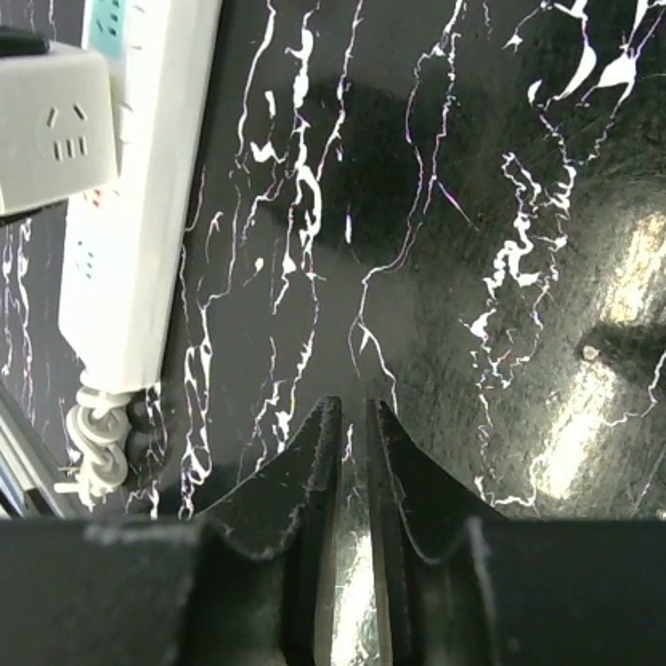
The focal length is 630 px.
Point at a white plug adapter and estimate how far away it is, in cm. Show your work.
Position in the image: (12, 132)
Edge pixels: (2, 60), (22, 210)
Size in pixels = √((22 - 2)² + (210 - 60)²) = 151 px
Real size ≈ 5.9 cm
Distance from the camera = focal length × real size / size in pixels = 630 × 5.9 / 151 = 24.6 cm
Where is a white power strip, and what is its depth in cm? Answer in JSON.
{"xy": [151, 2], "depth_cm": 26.2}
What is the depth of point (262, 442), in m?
0.296
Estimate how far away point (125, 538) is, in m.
0.038
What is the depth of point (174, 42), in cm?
26.7
